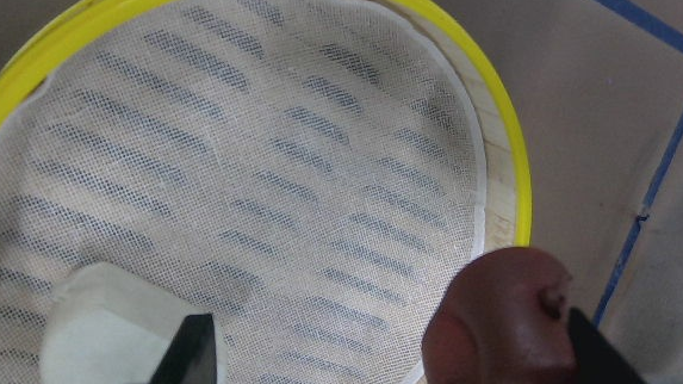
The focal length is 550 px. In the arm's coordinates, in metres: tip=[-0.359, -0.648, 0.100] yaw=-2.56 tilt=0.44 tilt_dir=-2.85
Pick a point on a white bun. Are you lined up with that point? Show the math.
White bun: at (107, 341)
Where the gripper would land: (287, 225)
Offset right in the image ~ -0.073 m
Offset up in the image ~ -0.030 m
Image right, in the arm's axes = (cos(yaw), sin(yaw)) = (cos(-2.56), sin(-2.56)) = (-0.836, -0.549)
Image up, in the arm's axes = (-sin(yaw), cos(yaw)) = (0.549, -0.836)
Move = offset right * image right + offset up * image up = -0.073 * (-0.836, -0.549) + (-0.030) * (0.549, -0.836) = (0.045, 0.065) m
Target = tip + move = (-0.359, -0.648) + (0.045, 0.065) = (-0.314, -0.583) m
Distance to move = sqrt(0.045**2 + 0.065**2) = 0.079 m
Lined up (within 0.02 m)? 0.079 >= 0.02, so no
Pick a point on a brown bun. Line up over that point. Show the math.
Brown bun: at (500, 329)
Where the gripper would land: (287, 225)
Offset right in the image ~ 0.020 m
Offset up in the image ~ 0.009 m (as if seen from straight overhead; perspective puts the point's pixel below the landing spot)
Image right, in the arm's axes = (cos(yaw), sin(yaw)) = (cos(-2.56), sin(-2.56)) = (-0.836, -0.549)
Image up, in the arm's axes = (-sin(yaw), cos(yaw)) = (0.549, -0.836)
Move = offset right * image right + offset up * image up = 0.020 * (-0.836, -0.549) + 0.009 * (0.549, -0.836) = (-0.012, -0.019) m
Target = tip + move = (-0.359, -0.648) + (-0.012, -0.019) = (-0.371, -0.667) m
Distance to move = sqrt((-0.012)**2 + (-0.019)**2) = 0.022 m
Lined up before moving (within 0.02 m)? 0.022 >= 0.02, so no
